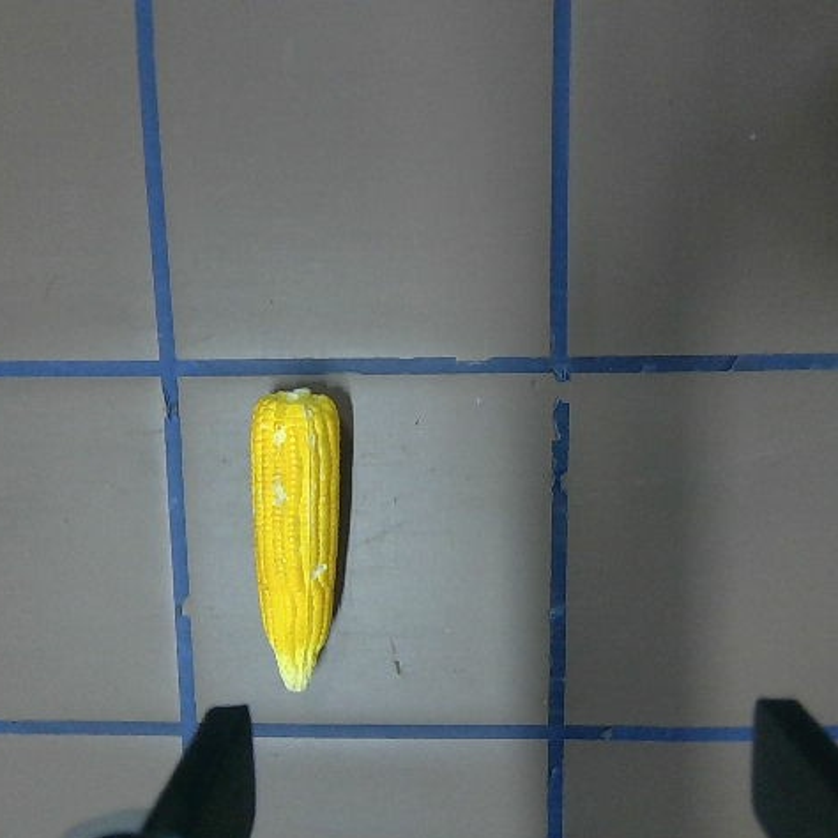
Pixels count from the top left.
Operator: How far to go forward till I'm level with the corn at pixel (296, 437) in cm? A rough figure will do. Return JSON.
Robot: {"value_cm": 31}
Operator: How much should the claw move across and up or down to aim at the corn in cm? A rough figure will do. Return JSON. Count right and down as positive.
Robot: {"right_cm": -9, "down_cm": -2}
